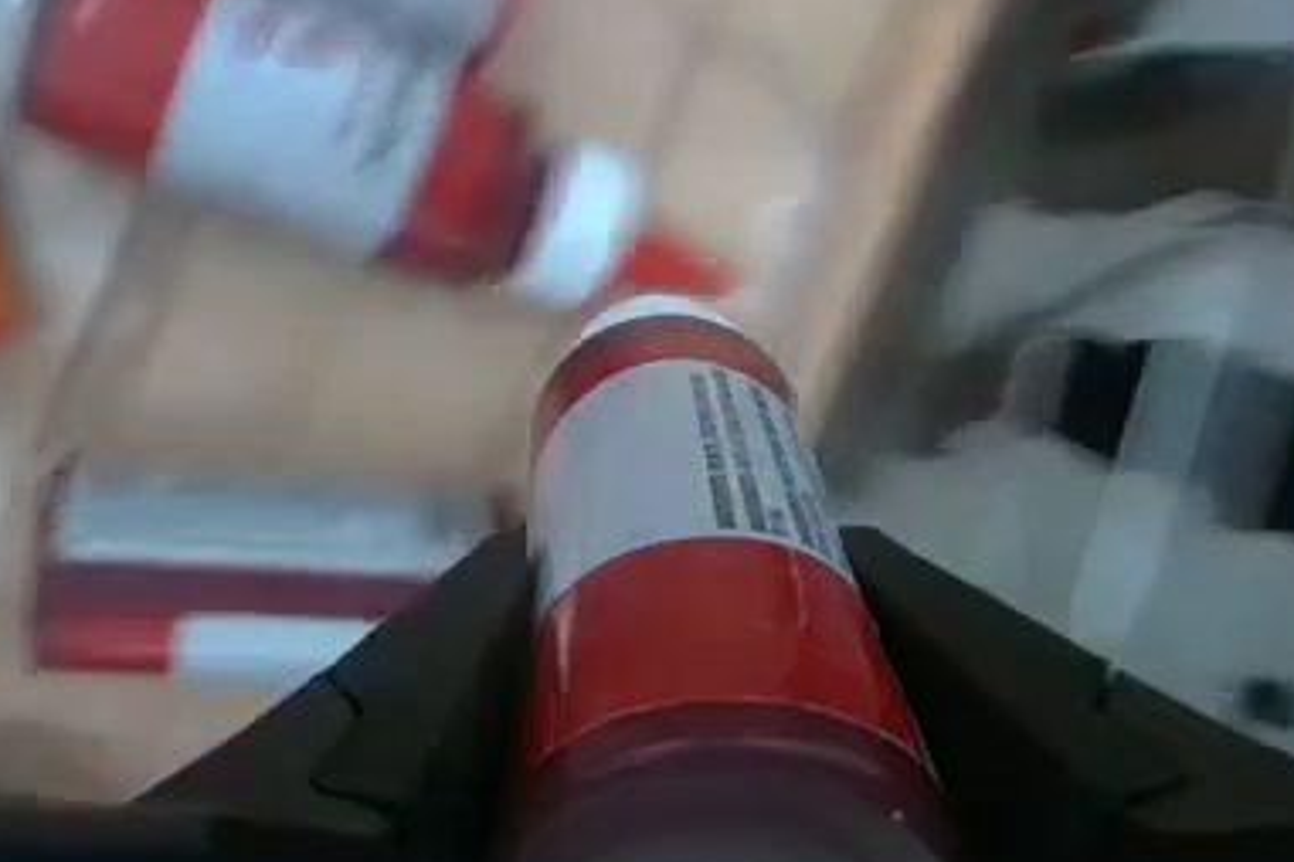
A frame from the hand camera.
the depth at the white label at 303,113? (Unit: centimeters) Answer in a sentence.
The estimated depth of the white label at 303,113 from the camera is 16.9 cm.
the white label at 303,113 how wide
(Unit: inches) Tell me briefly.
Edge to edge, the white label at 303,113 spans 1.5 in.
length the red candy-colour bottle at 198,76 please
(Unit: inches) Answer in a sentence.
At full length, the red candy-colour bottle at 198,76 measures close to 4.8 in.
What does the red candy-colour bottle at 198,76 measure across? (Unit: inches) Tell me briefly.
The red candy-colour bottle at 198,76 measures 1.3 in across.
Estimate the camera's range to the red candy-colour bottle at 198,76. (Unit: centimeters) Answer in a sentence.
Looking through the camera, the red candy-colour bottle at 198,76 is about 16.5 cm away.
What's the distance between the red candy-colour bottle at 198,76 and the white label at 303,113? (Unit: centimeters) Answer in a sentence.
The white label at 303,113 lies at a distance from the red candy-colour bottle at 198,76 of about 1.6 cm.
